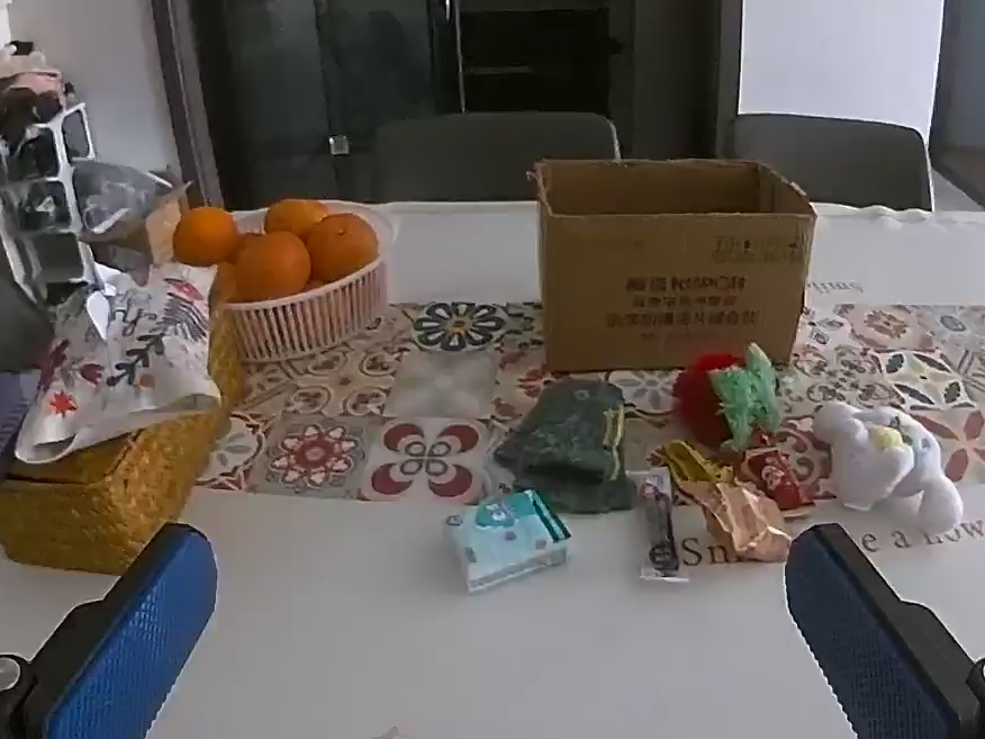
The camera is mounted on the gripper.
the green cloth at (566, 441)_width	10cm
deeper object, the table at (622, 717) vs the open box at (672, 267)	the open box
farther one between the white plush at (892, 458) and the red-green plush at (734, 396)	the red-green plush
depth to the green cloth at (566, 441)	49cm
